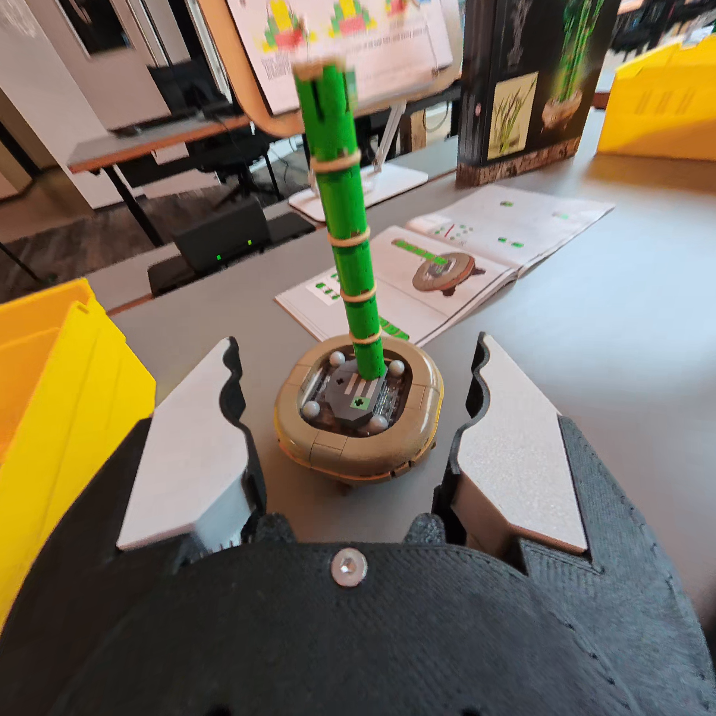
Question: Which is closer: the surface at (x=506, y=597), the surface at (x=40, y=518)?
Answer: the surface at (x=506, y=597)

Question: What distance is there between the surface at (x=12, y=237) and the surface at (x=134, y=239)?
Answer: about 193.4cm

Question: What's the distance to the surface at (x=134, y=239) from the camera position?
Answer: about 270.3cm

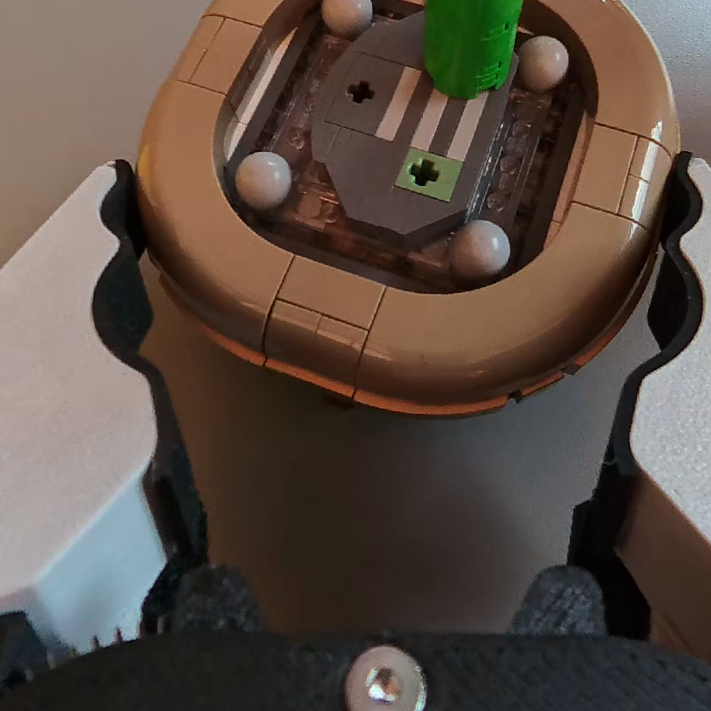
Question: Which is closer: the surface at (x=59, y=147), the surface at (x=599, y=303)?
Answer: the surface at (x=599, y=303)

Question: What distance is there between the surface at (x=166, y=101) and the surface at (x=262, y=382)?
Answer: about 6.9cm

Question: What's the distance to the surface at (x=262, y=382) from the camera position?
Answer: about 16.4cm

